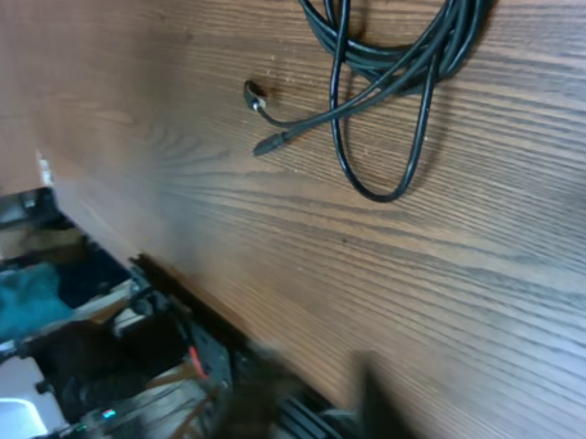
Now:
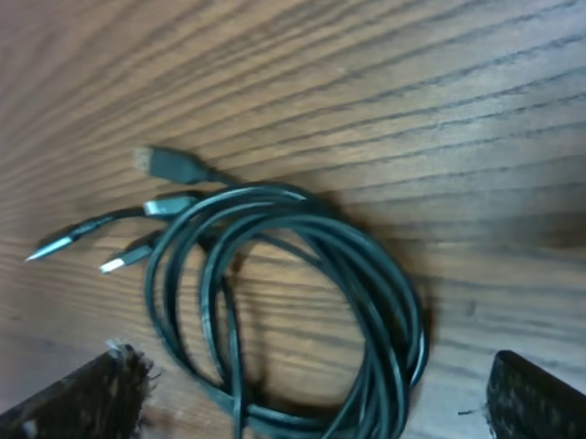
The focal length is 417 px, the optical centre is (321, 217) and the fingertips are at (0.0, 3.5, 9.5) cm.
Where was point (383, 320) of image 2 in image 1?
out of view
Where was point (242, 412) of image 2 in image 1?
[342, 43]
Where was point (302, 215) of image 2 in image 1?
out of view
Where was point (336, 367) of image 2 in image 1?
[426, 6]
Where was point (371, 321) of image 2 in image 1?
out of view
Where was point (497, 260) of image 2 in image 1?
out of view
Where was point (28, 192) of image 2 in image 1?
out of view
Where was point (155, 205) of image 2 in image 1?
out of view
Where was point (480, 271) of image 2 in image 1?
out of view
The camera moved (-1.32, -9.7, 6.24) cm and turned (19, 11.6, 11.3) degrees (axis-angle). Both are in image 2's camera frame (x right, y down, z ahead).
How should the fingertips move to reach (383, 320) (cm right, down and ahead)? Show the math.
Match in image 1: out of view, so can't triangulate
Estimated depth ≈ 14.3 cm
Right of the camera = (x - centre x) * depth / focal length = (383 - 321) * 14.3 / 417 = 2.1 cm
Down from the camera = (y - centre y) * depth / focal length = (320 - 217) * 14.3 / 417 = 3.5 cm
From the fingertips = (right, down, depth) - fingertips = (2.1, 3.5, 14.3) - (0.0, 3.5, 9.5) = (2.1, 0.0, 4.8) cm
Between the fingers? no
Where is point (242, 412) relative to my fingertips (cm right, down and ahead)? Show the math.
Match in image 1: (342, 43)
Lens distortion: small
Corrected for the turn = (342, 43) rotated by (-19, -11.6, -11.3) degrees = (239, 196)
Parallax in y = 196 - 412 = -216 px
Pixels from centre = 196 - 217 = -21 px
Depth = (focal length * move down - pixels from centre * move ahead) / parallax = (417 * (-9.7) - (-21) * 6.24) / (-216) = (-4044.9 - (-131.04)) / (-216) = -3913.86 / (-216) = 18.1 cm
Right of the camera = (x - centre x) * depth / focal length = (242 - 321) * 18.1 / 417 = -3.4 cm
Down from the camera = (y - centre y) * depth / focal length = (412 - 217) * 18.1 / 417 = 8.5 cm
From the fingertips = (right, down, depth) - fingertips = (-3.4, 8.5, 18.1) - (0.0, 3.5, 9.5) = (-3.4, 5.0, 8.6) cm
Between the fingers? no
